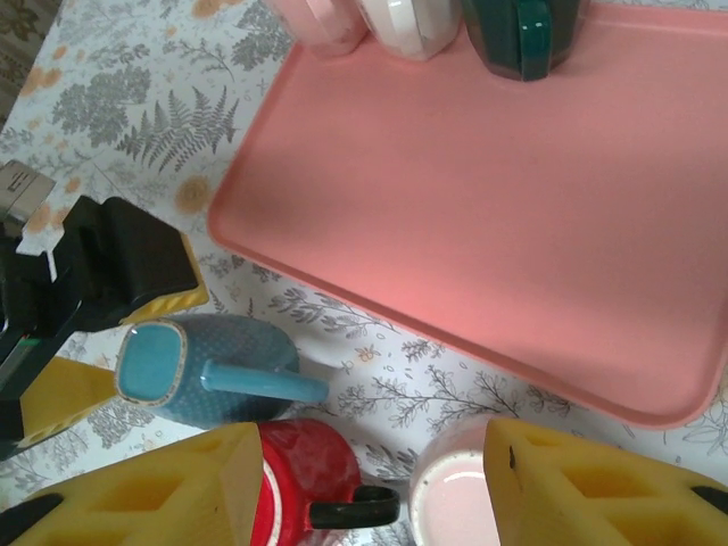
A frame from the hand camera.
can u tell if the dark green mug at (x=521, y=39) is left or right of gripper
Return JSON.
Answer:
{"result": "right"}
Looking through the wrist camera, do I go up or down to face the dark green mug at (x=521, y=39) head-on? Return JSON.
Answer:
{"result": "up"}
The lighter teal handle at (x=287, y=386), left of the hand or right of it? Return JSON.
Answer:
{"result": "left"}
Estimate how far from the lens the red mug at (x=314, y=494) is. Measure in inches. Return JSON.
Answer:
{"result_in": 9}
How much more must the gripper move forward for its fingers to be level with the dark green mug at (x=521, y=39) (inches)? Return JSON.
Answer:
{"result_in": 8}
